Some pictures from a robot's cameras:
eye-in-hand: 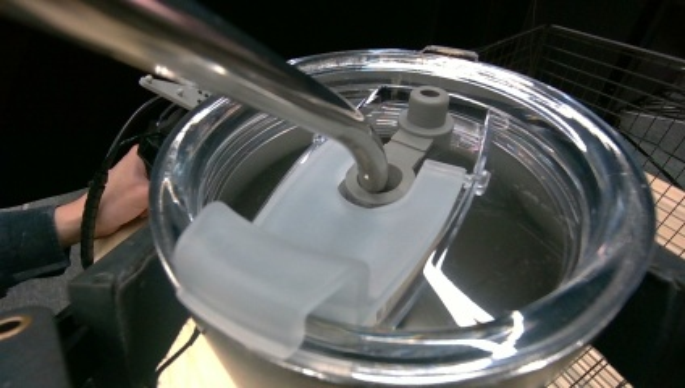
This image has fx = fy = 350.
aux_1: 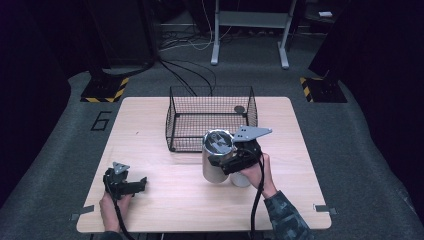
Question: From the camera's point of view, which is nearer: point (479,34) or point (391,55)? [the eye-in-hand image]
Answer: point (391,55)

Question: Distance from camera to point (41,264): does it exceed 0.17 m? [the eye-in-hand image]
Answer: yes

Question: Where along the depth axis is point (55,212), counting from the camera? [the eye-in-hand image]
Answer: 0.358 m

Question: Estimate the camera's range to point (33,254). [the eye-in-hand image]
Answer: 0.343 m

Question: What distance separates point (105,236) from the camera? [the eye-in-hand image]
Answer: 0.380 m

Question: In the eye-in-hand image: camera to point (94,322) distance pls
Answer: 0.059 m

